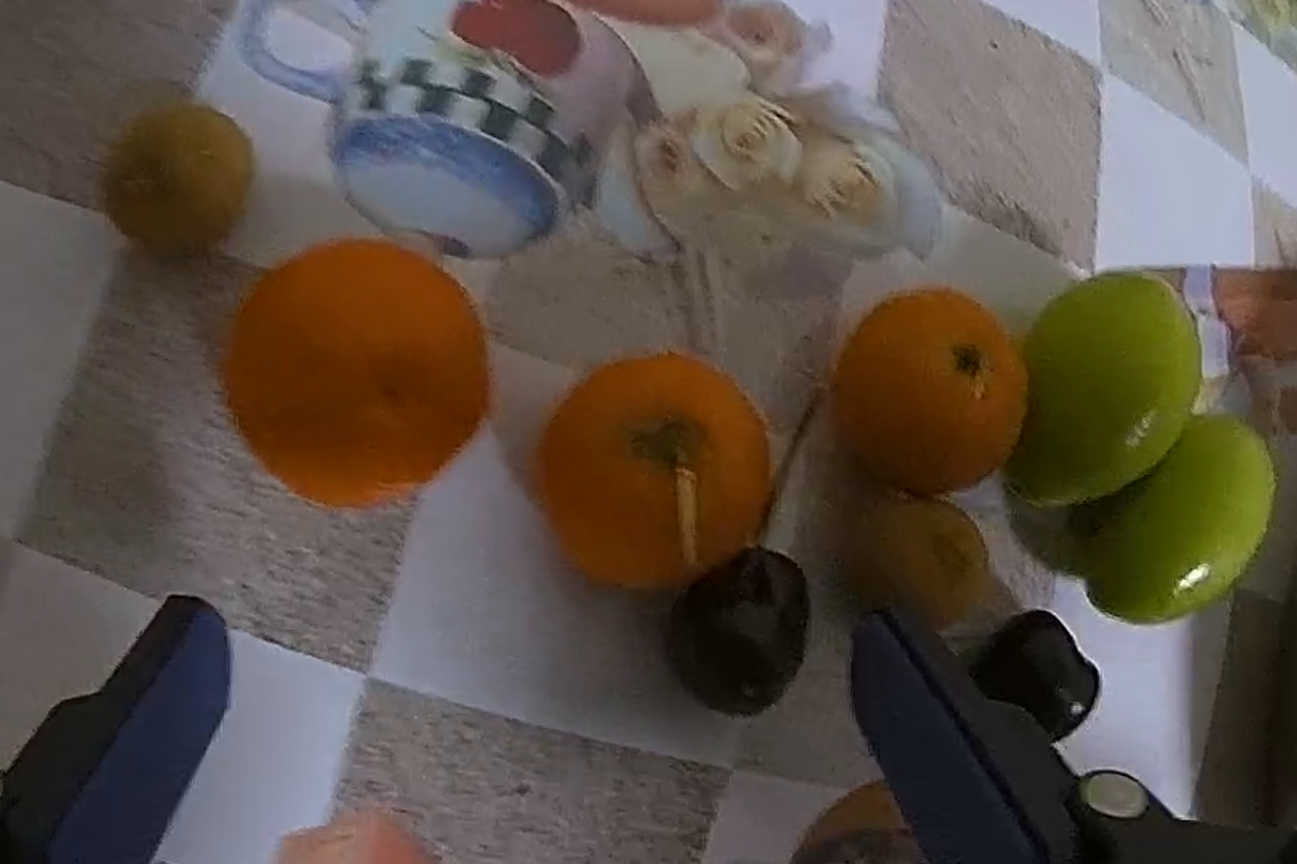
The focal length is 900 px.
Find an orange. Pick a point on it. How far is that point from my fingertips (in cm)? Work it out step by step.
Where the fingertips would meet: pixel (530, 590), depth ≈ 13.1 cm
Orange: pixel (357, 380), depth ≈ 12.2 cm
Ahead = object depth − fingertip depth = 12.2 − 13.1 = -0.9 cm
Right of the fingertips ≈ -2.4 cm
Down from the fingertips ≈ -3.2 cm
Distance = √(ahead² + right² + down²) = √((-0.9)² + (-2.4)² + (-3.2)²) = 4.1 cm
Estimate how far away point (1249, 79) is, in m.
0.214
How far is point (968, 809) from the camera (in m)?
0.077
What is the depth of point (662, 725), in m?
0.149
